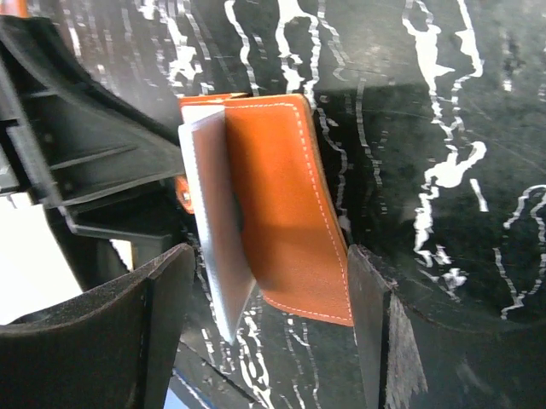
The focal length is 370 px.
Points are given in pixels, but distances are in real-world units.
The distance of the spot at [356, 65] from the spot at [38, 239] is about 31.1 inches.
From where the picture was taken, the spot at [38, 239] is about 29.3 inches away.
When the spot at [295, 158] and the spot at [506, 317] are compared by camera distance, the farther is the spot at [295, 158].
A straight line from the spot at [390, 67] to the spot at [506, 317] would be 3.7 inches long.
